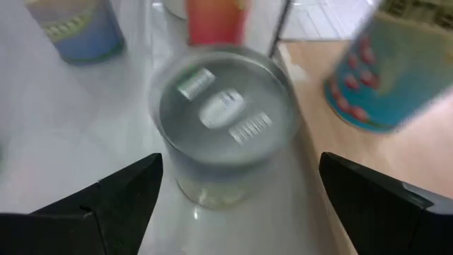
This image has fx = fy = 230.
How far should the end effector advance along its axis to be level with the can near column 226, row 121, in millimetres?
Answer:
around 8 mm
